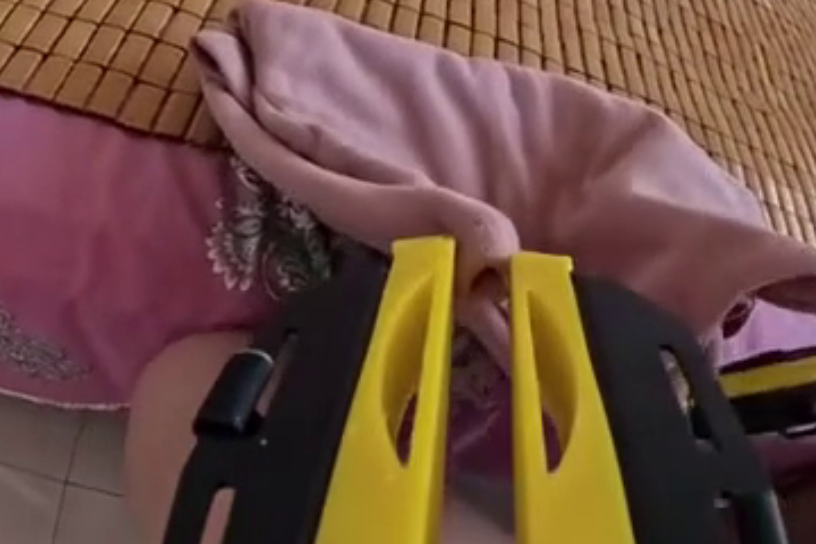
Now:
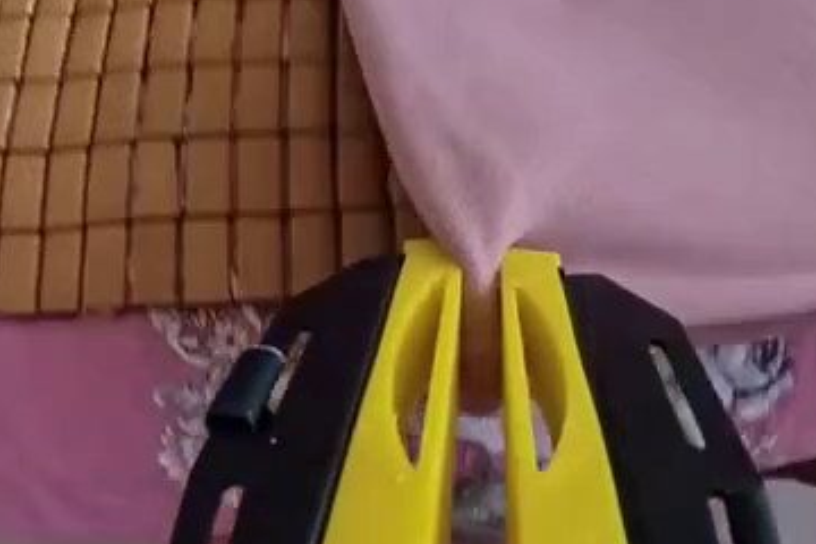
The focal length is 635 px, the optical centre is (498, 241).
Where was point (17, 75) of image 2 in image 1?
[175, 4]
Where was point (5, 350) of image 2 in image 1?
[111, 151]
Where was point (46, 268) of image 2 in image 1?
[164, 109]
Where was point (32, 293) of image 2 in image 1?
[149, 119]
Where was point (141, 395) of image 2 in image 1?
[208, 199]
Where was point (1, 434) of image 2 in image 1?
[88, 194]
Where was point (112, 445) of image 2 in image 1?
[174, 223]
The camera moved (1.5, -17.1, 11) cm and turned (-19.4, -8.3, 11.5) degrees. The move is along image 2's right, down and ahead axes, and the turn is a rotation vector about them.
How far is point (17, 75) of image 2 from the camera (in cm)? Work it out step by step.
In image 1: (175, 4)
Lens distortion: too large to triangulate
Depth ≈ 24.5 cm
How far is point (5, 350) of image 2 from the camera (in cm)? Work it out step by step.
In image 1: (111, 151)
Lens distortion: too large to triangulate
Depth ≈ 21.7 cm
